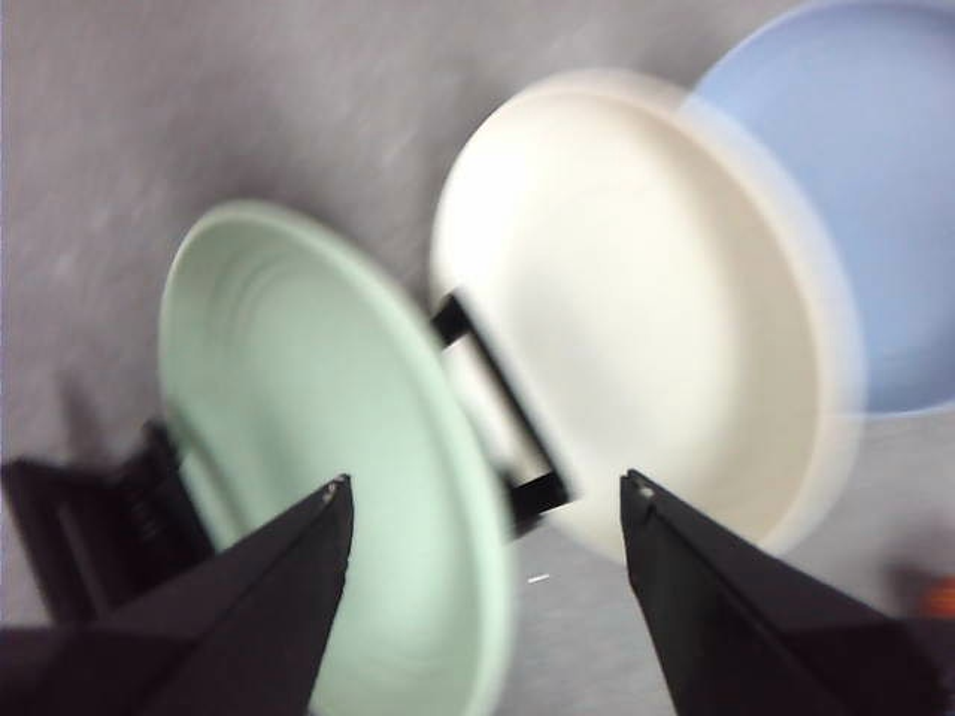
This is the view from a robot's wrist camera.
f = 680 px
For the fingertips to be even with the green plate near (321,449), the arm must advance 12.6 cm.
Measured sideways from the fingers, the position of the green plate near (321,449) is 6.7 cm left.
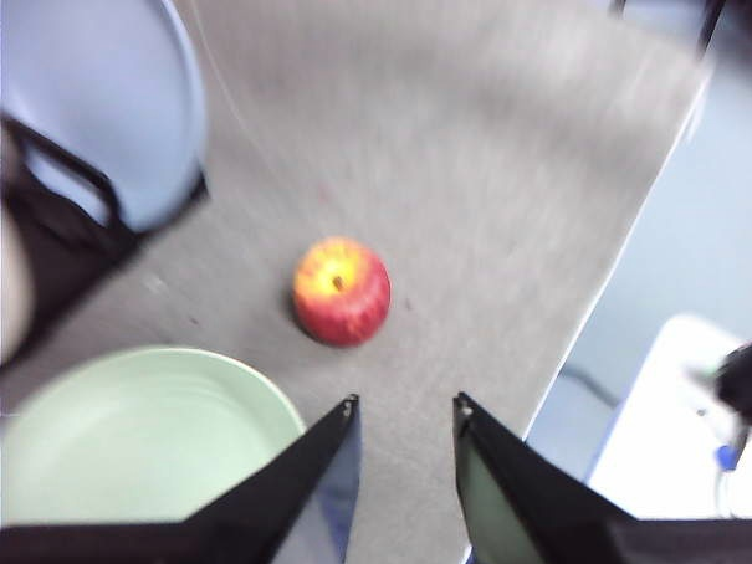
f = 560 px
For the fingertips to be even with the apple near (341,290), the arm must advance 24.5 cm.
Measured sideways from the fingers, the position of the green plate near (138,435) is 17.6 cm left.
